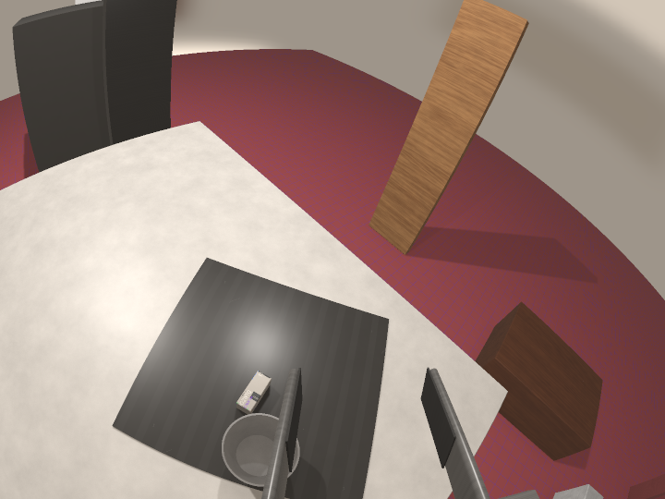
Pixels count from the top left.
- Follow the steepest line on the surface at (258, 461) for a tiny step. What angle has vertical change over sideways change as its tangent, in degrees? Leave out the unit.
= 0
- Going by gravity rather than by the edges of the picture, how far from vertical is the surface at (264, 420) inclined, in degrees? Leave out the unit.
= 8
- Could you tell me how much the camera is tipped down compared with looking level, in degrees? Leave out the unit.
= 44
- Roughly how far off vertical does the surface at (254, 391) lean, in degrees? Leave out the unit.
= 90
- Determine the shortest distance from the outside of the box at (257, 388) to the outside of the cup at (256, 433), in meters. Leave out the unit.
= 0.019
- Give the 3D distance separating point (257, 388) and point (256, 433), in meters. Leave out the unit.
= 0.061
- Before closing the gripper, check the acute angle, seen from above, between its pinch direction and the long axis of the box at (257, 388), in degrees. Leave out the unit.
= 67
